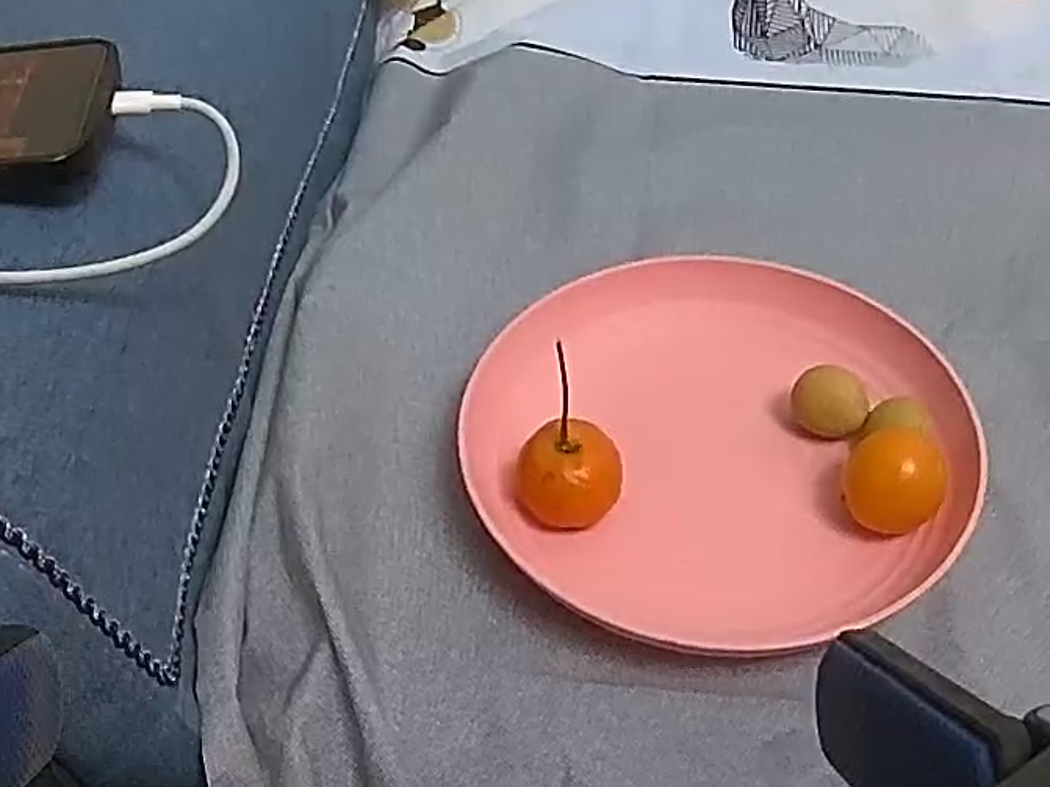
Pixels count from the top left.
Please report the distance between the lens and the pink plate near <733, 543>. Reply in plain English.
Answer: I'd estimate 41.0 centimetres.
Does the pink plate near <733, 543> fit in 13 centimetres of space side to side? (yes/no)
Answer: No.
